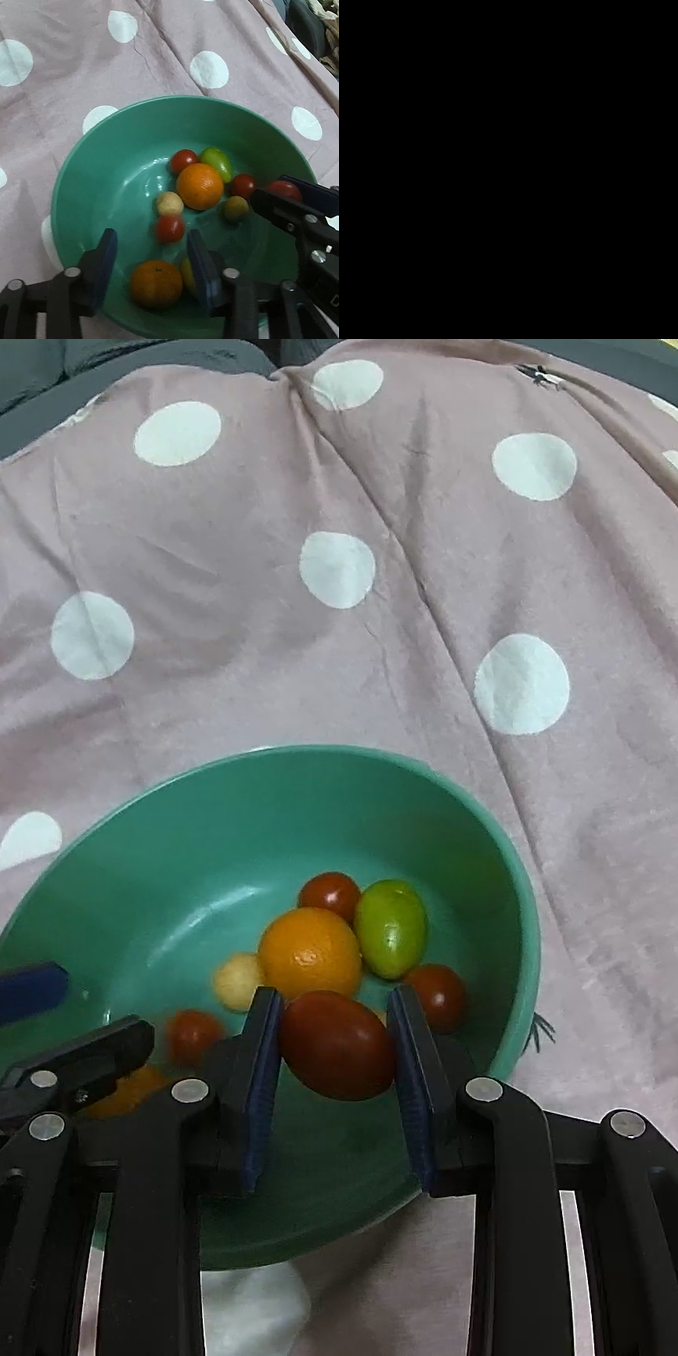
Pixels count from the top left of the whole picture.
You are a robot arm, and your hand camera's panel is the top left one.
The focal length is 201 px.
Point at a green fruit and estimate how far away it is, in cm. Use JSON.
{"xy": [216, 164], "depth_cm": 19.7}
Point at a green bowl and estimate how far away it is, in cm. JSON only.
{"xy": [76, 180], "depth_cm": 15.4}
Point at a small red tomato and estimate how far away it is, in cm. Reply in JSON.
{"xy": [169, 229], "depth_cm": 16.3}
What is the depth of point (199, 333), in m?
0.084
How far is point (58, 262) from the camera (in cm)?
15.1
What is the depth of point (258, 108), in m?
0.279
